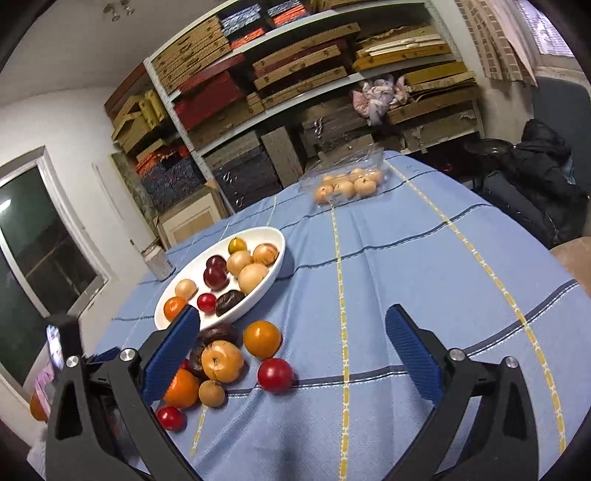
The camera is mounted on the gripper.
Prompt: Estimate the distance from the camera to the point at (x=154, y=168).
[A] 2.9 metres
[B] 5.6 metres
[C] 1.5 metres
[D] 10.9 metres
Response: C

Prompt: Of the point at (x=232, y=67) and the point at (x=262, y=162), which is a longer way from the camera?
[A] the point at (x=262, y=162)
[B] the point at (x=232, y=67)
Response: A

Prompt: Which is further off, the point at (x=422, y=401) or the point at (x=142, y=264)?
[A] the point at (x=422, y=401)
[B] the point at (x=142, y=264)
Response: B

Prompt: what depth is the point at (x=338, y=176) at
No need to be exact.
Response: 0.4 metres

